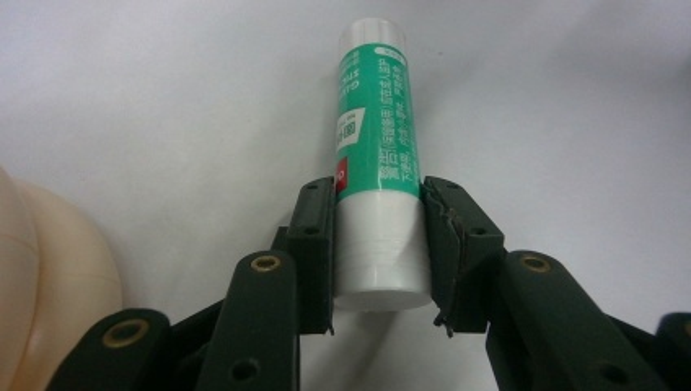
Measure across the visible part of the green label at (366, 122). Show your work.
Physical size ≈ 2.0 cm
Opposite edges: (338, 122), (413, 122)
Apparent size = 413 - 338 = 75 px
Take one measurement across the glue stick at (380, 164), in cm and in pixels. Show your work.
Physical size ≈ 2.0 cm
Opposite edges: (338, 164), (416, 164)
Apparent size = 416 - 338 = 78 px
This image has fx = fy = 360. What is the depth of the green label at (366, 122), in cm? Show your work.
Distance = focal length · physical size / apparent size = 360 · 2.0 / 75 = 9.6 cm
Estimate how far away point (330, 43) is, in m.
0.167
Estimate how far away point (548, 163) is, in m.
0.139
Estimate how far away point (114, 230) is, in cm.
12.3
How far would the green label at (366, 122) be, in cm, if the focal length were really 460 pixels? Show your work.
Distance = focal length · physical size / apparent size = 460 · 2.0 / 75 = 12.3 cm
